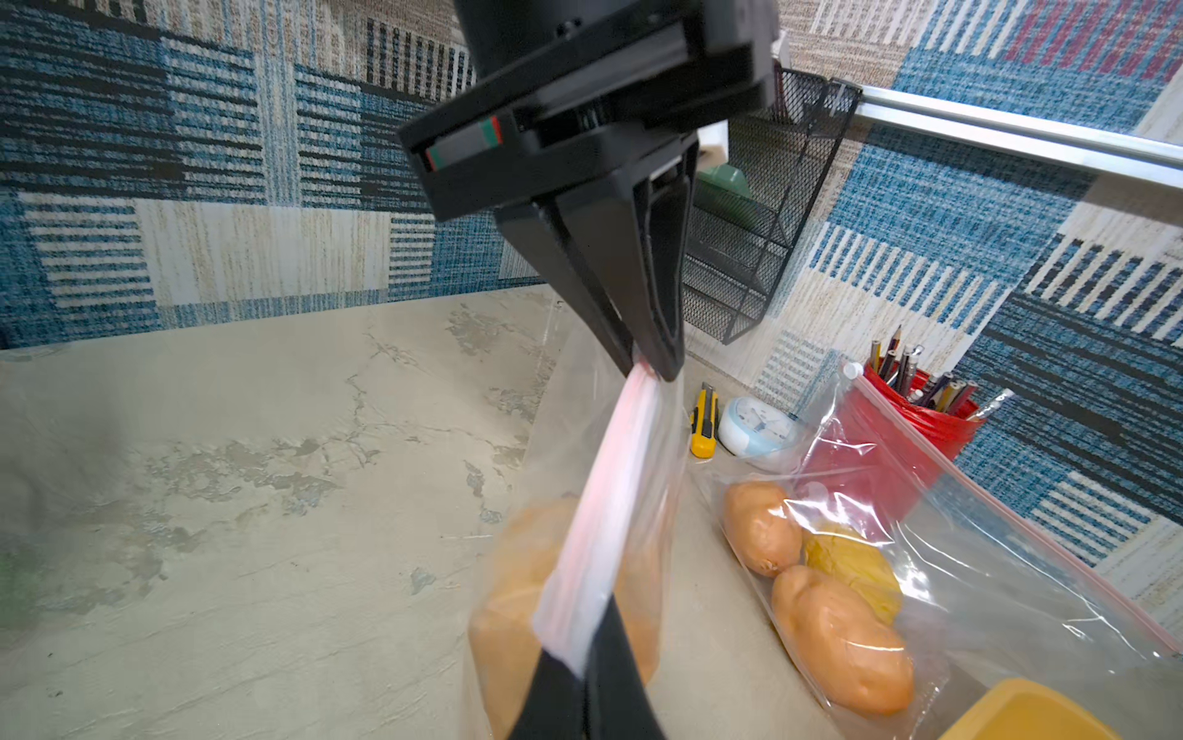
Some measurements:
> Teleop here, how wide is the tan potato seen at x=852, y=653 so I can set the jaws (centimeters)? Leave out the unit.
5.9
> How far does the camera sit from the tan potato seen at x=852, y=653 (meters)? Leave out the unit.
0.261
